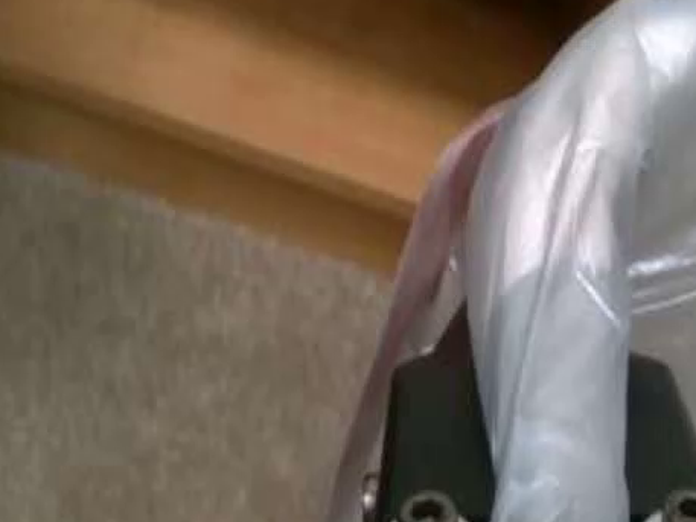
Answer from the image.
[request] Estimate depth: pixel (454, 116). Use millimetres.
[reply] 510 millimeters
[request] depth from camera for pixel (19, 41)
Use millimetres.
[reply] 464 millimeters
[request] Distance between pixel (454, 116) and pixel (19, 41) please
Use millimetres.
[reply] 266 millimeters
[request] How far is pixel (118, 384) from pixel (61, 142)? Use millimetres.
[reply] 126 millimeters
